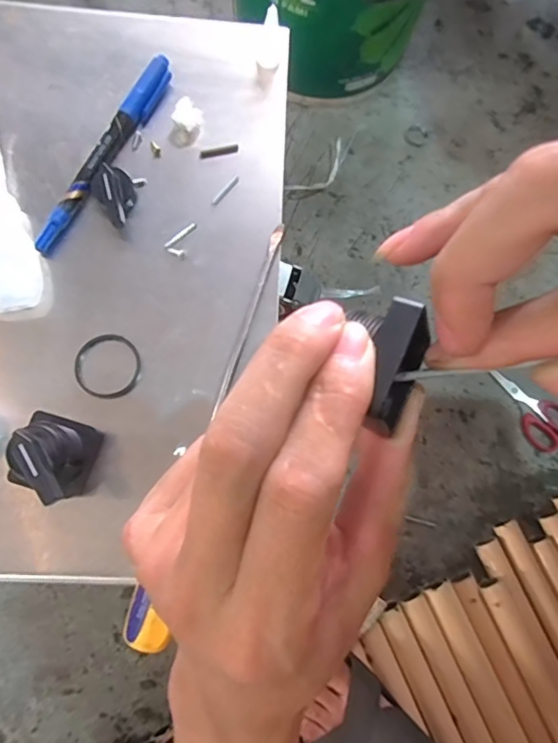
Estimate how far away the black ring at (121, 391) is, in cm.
27.4
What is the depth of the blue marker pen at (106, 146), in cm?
29.7
